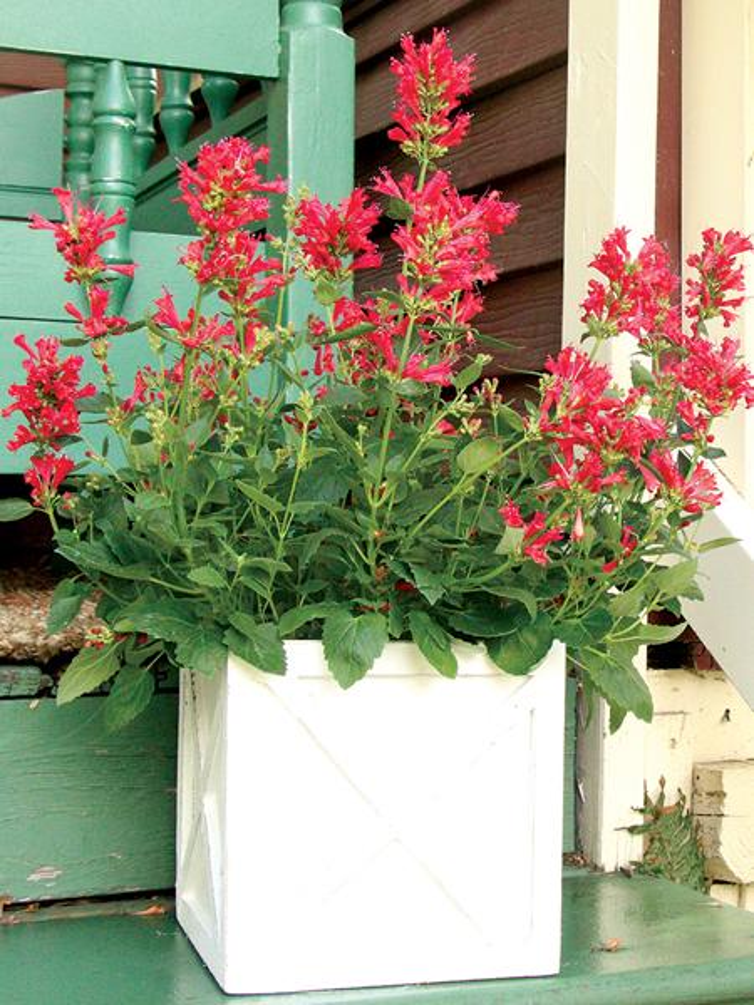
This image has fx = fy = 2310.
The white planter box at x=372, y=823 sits 1.98 m from the camera.
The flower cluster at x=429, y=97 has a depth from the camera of 1.85 m.
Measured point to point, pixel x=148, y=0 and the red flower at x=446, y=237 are 0.72 m apart.
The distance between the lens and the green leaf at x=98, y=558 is 1.99 m.
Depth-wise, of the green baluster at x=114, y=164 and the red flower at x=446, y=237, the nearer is the red flower.
